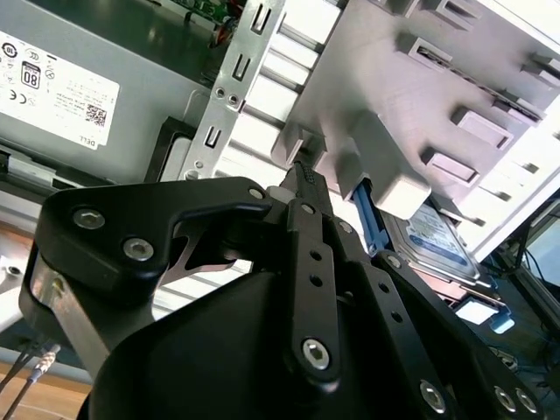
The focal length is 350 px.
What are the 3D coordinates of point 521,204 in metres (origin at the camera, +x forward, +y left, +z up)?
(0.393, -0.278, 0.003)

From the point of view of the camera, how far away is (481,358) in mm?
88

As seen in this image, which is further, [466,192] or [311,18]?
[466,192]

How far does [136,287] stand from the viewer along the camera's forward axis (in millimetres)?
73

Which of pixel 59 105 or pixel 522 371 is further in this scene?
pixel 522 371

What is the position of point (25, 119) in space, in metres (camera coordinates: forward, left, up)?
(0.185, 0.137, 0.048)

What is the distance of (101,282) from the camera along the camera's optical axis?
0.237 ft

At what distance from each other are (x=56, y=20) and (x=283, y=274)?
163 millimetres

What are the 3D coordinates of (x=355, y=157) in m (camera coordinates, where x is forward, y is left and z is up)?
(0.352, -0.078, 0.050)

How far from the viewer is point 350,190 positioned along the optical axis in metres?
0.336

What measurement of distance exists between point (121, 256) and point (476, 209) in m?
0.417

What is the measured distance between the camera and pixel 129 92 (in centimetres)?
17.7

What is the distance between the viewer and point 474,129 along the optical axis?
328mm

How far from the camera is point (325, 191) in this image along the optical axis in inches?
5.89

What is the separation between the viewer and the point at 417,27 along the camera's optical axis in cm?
29.1

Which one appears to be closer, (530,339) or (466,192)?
(466,192)

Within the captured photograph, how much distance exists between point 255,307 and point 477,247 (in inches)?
16.88

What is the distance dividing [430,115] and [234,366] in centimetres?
32.9

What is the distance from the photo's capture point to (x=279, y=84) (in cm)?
32.6

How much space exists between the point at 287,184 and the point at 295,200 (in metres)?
0.034

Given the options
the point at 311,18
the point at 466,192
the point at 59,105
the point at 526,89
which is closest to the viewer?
the point at 59,105

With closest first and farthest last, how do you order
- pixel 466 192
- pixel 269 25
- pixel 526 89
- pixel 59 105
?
1. pixel 269 25
2. pixel 59 105
3. pixel 526 89
4. pixel 466 192

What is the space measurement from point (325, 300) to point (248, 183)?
55 mm
